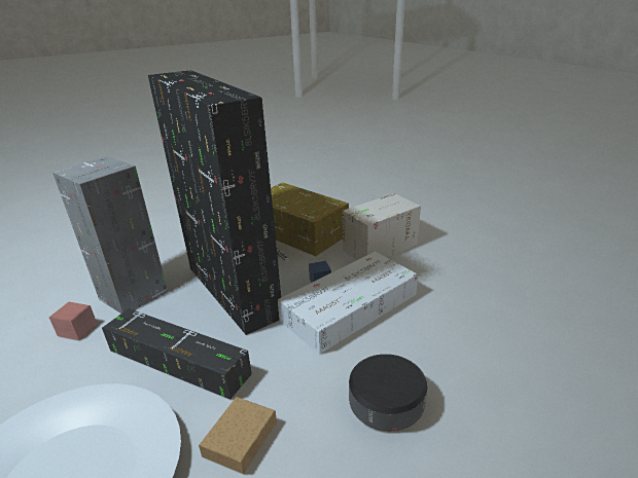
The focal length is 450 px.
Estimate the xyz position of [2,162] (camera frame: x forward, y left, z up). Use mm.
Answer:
(1218, 810, 194)

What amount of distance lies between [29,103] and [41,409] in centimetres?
167.2

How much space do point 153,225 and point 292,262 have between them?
12.18 inches

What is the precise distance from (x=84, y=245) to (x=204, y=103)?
293 millimetres

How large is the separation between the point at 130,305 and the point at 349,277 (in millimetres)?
313

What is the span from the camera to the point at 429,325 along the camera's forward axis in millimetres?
606

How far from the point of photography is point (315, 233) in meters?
0.749

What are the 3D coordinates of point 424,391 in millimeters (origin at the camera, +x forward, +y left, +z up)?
(466, -112, -161)

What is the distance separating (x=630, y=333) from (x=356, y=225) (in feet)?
1.350

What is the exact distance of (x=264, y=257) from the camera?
0.569 metres

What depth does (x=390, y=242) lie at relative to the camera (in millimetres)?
745

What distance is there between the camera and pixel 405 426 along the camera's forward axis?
0.459 m

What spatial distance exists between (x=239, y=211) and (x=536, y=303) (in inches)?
17.38

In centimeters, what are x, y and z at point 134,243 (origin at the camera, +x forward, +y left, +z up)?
(63.1, 25.0, -0.6)

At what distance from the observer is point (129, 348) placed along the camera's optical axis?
562mm

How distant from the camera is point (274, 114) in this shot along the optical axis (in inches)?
62.37

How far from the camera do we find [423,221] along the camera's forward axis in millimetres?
870

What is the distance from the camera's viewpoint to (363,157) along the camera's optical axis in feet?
3.903
